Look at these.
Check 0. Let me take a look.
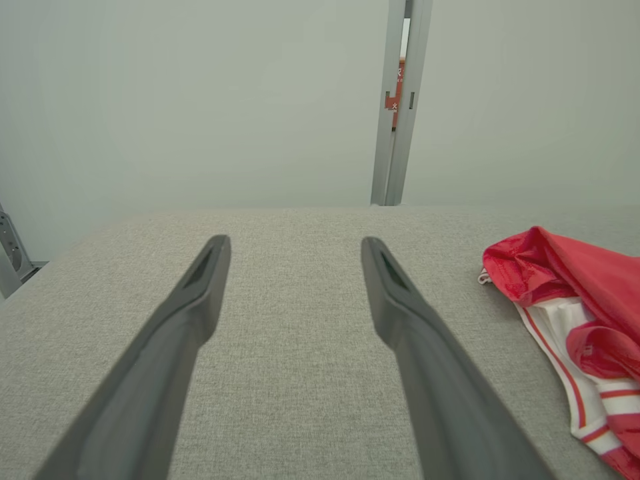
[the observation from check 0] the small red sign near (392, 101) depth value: 28.0 inches
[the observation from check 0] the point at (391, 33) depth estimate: 25.3 inches
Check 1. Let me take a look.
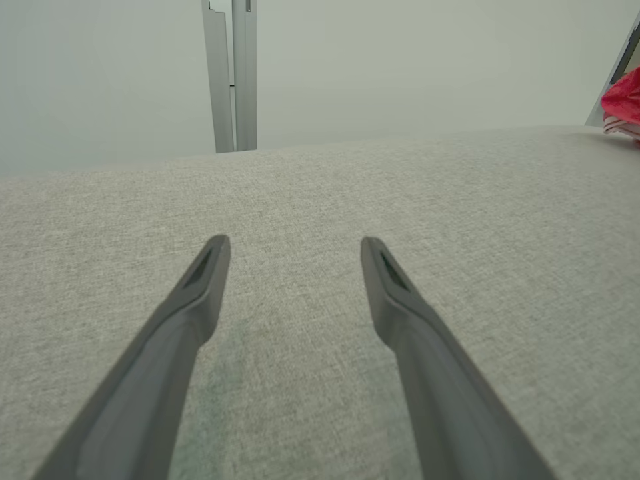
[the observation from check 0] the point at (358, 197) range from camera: 32.1 inches
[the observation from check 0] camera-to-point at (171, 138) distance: 27.9 inches
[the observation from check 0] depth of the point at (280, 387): 9.1 inches
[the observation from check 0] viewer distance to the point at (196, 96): 26.3 inches
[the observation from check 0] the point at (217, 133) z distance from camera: 28.1 inches
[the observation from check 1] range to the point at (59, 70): 15.8 inches
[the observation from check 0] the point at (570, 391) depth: 9.1 inches
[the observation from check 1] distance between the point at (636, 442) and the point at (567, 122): 41.8 inches
